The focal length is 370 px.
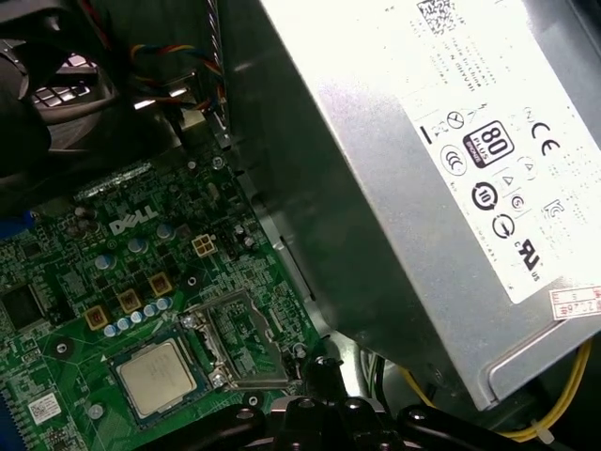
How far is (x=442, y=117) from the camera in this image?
0.088m

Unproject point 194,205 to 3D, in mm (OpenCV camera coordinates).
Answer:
(-62, -14, 217)

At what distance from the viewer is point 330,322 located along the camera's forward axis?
0.217m

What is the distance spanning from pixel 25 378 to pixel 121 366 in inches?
1.95

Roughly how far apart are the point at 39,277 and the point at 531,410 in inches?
11.98

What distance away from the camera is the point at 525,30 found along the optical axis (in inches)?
3.72

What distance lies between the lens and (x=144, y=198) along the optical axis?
8.39 inches

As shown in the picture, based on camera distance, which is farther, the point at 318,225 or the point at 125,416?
the point at 125,416

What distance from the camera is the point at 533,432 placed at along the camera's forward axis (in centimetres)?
15.5

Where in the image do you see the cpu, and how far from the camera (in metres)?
[154,375], 0.196 metres

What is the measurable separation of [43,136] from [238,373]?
149mm

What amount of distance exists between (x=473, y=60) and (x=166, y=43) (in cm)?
11.6

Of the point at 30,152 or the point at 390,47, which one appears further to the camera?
the point at 30,152

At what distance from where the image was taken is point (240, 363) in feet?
0.682

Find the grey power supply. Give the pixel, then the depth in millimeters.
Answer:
[442,187], 86 millimeters

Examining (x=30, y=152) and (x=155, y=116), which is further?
(x=155, y=116)

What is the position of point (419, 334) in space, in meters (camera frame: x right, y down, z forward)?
(0.029, 0.026, 0.092)

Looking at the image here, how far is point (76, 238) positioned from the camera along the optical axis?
0.204 m

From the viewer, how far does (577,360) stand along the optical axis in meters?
0.151
